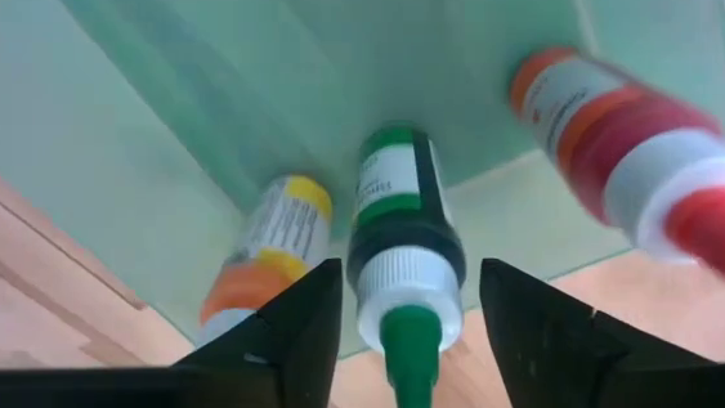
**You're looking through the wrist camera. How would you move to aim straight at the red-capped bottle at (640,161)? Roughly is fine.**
right 45 mm, up 34 mm

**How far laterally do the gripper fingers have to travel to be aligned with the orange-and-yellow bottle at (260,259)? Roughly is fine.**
left 50 mm

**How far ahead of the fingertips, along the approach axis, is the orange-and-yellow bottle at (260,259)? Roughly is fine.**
26 mm

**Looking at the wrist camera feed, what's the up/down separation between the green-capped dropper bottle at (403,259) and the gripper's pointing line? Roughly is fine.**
up 11 mm

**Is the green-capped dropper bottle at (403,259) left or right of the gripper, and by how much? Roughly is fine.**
left 5 mm

